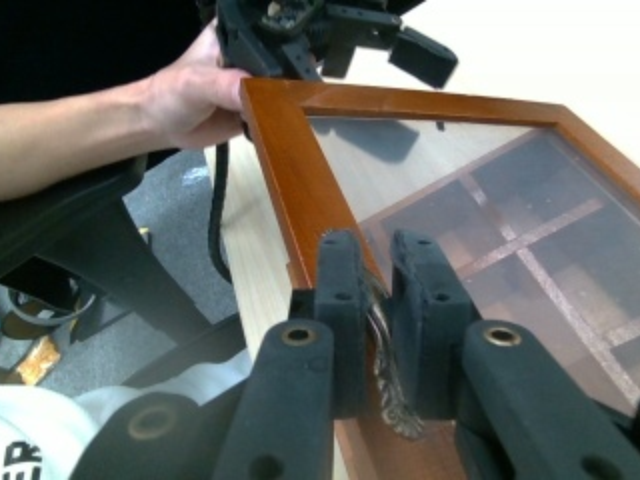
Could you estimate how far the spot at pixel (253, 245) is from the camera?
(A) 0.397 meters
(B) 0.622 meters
A
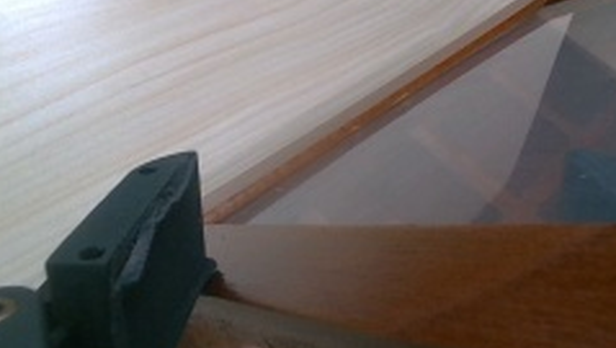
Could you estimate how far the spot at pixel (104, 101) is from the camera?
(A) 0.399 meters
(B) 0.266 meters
B
